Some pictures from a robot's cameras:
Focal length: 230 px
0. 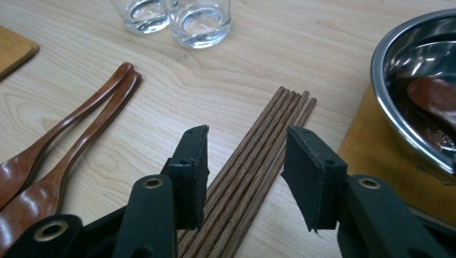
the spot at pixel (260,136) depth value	0.177 m
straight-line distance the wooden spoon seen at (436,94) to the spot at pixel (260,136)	0.119 m
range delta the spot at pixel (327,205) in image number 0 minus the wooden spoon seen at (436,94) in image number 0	-0.078 m
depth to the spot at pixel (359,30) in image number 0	0.226 m
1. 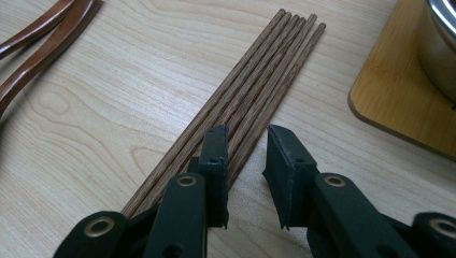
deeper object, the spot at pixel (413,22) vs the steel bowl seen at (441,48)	the spot at pixel (413,22)
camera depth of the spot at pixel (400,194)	0.107 m
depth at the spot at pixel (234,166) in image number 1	0.118 m
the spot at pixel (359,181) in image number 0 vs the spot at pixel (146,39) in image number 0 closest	the spot at pixel (359,181) in image number 0
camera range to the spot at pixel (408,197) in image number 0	0.142 m
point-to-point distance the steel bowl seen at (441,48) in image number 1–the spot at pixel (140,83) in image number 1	0.154 m
